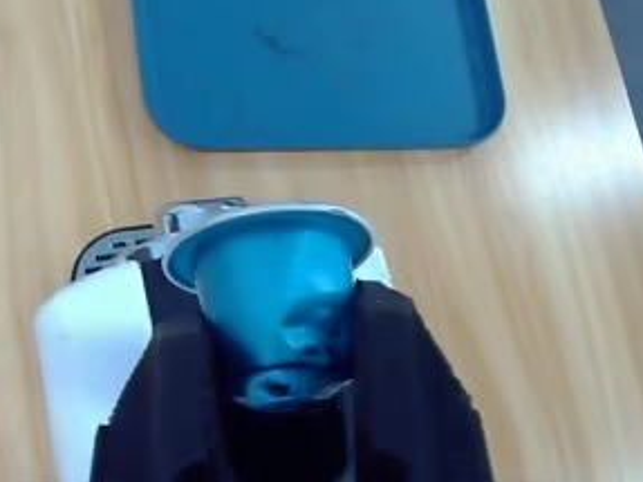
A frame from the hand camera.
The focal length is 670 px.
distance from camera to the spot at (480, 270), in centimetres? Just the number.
43.6
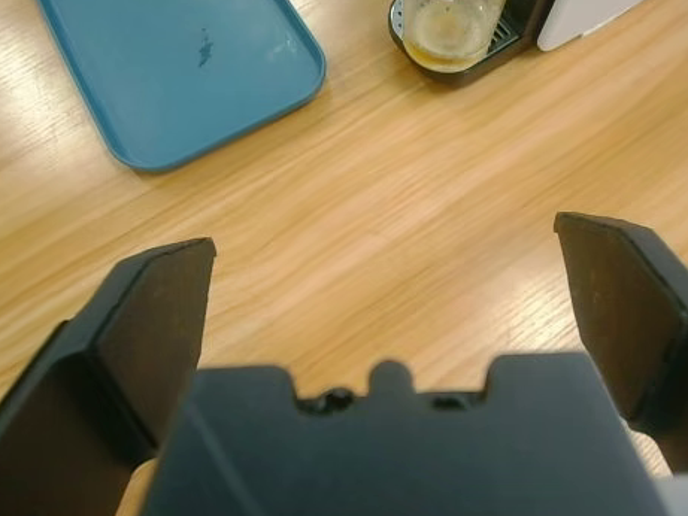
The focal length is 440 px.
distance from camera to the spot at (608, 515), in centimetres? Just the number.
3.9
